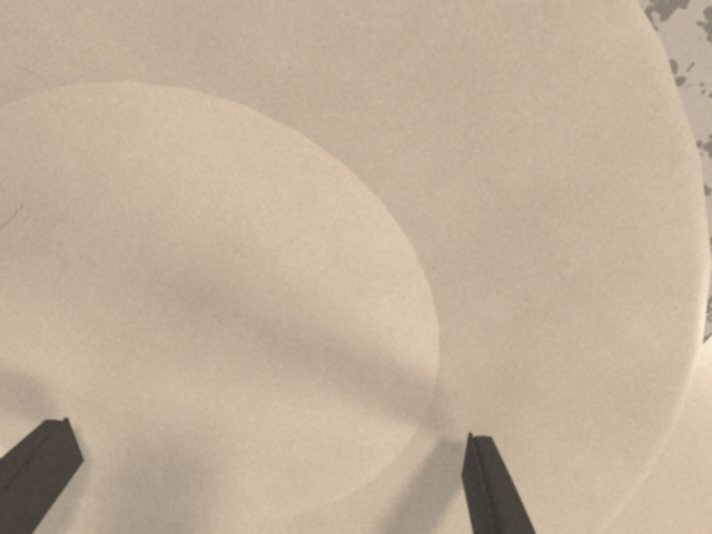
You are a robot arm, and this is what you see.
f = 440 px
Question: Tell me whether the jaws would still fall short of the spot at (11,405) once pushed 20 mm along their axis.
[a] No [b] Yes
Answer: [a]

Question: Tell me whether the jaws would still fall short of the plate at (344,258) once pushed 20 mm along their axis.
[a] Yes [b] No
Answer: [b]

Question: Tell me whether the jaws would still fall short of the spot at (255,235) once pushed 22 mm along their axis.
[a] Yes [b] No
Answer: [b]

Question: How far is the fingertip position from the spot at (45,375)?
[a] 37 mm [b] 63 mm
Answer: [b]

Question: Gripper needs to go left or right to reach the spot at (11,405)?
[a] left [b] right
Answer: [a]

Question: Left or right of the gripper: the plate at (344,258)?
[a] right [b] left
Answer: [a]

